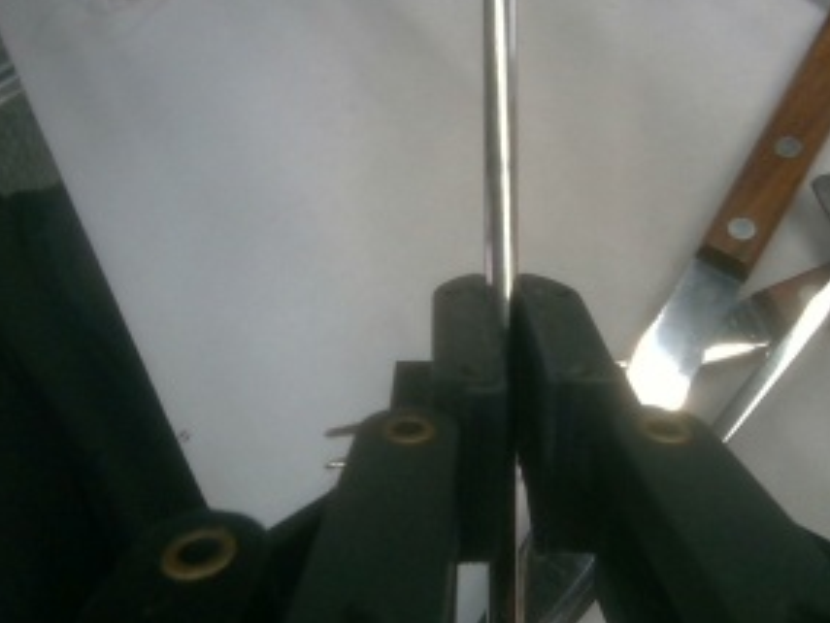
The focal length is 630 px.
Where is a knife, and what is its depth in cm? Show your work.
Location: (665, 359)
Edges: (733, 183), (784, 211)
Size in pixels = √((784 − 733)² + (211 − 183)²) = 58 px
Real size ≈ 1.4 cm
Depth = focal length × real size / size in pixels = 630 × 1.4 / 58 = 15.2 cm
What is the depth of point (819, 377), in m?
0.147
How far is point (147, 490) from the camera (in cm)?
20.7
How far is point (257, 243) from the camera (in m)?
0.182
